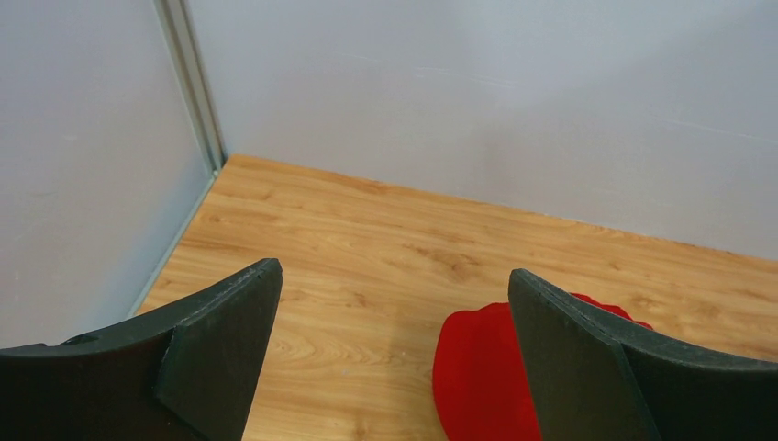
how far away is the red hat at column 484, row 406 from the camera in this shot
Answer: 0.368 m
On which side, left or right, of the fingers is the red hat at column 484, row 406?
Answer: Right
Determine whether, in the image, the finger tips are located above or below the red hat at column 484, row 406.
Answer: Above
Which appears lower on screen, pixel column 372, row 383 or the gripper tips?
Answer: Pixel column 372, row 383
